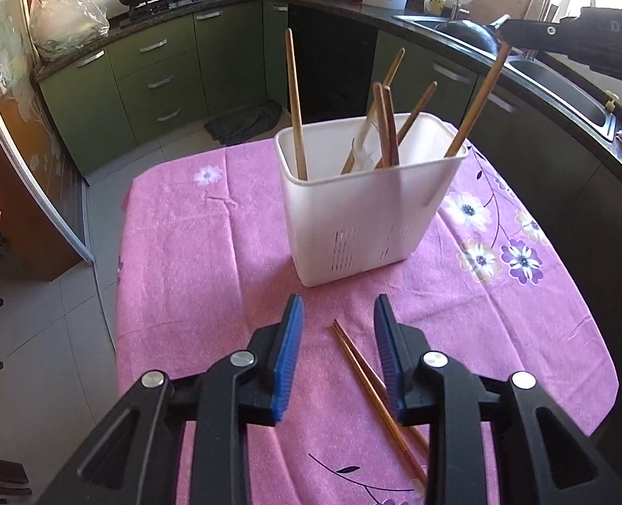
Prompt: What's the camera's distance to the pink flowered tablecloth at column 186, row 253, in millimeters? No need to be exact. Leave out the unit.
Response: 333

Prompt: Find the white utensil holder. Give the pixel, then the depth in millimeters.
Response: column 364, row 205, 211 mm

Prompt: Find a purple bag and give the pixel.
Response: purple bag not visible

